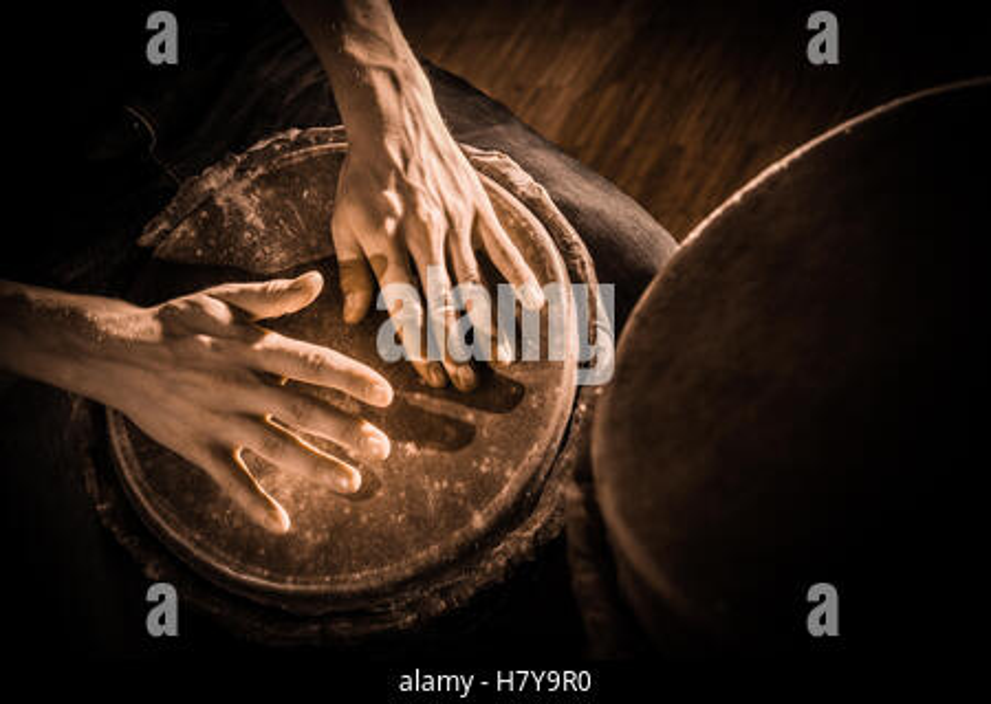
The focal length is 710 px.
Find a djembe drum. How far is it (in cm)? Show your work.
Location: (437, 436)
Edge pixels: (335, 133), (366, 634)
Apparent size = √((366 − 335)² + (634 − 133)²) = 502 px
Physical size ≈ 34.0 cm
Depth = focal length × physical size / apparent size = 710 × 34.0 / 502 = 48.1 cm
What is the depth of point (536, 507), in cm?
47.6
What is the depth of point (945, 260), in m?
0.348
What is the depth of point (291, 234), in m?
0.574
